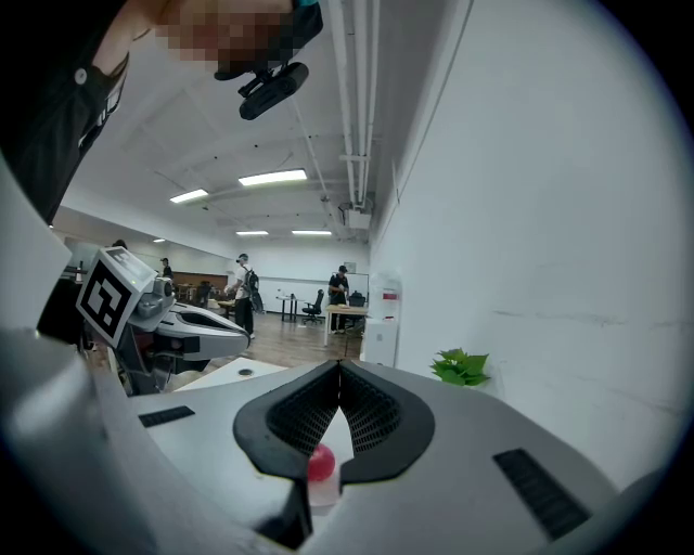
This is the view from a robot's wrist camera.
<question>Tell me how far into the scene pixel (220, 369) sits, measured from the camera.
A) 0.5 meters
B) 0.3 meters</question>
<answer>A</answer>
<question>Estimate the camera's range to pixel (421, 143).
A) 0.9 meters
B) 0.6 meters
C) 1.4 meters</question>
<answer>A</answer>
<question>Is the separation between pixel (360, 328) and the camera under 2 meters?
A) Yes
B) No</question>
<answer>B</answer>
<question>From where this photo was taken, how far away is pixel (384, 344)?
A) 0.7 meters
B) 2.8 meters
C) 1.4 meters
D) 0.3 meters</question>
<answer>C</answer>
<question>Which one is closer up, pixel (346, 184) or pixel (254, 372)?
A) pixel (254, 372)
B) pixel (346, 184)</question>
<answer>A</answer>
